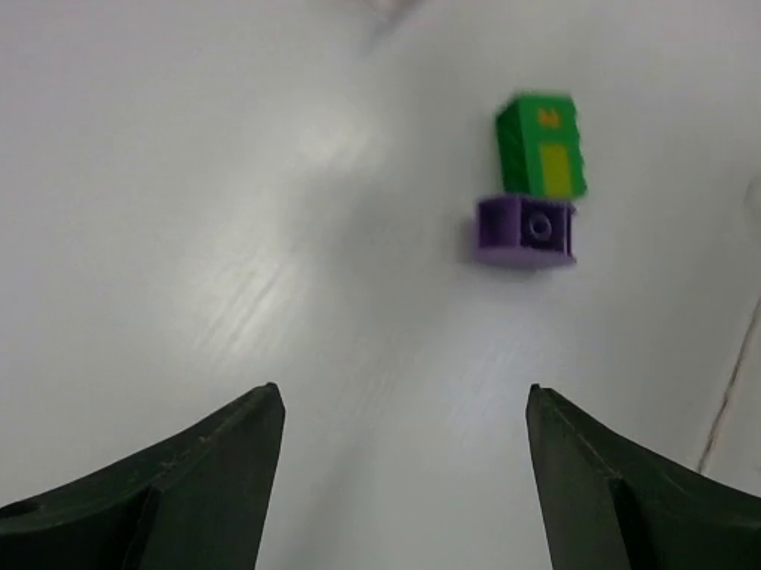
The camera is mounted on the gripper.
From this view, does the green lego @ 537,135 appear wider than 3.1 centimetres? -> yes
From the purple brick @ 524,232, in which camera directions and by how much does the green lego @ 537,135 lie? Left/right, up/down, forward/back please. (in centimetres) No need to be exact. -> right 1, up 6, forward 2
